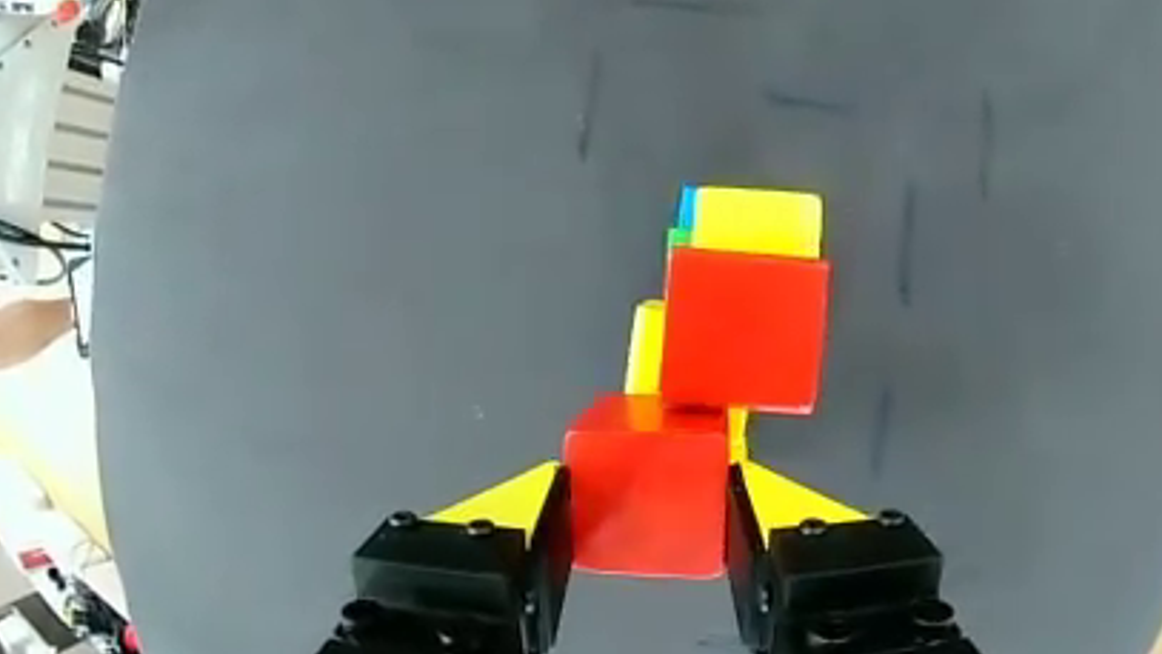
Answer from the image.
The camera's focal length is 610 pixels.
(1) how wide would u say the placed red cube near (743, 312) is
Solution: 3 centimeters
(2) I'd like the distance from the camera to the placed red cube near (743, 312).
Solution: 11 centimeters
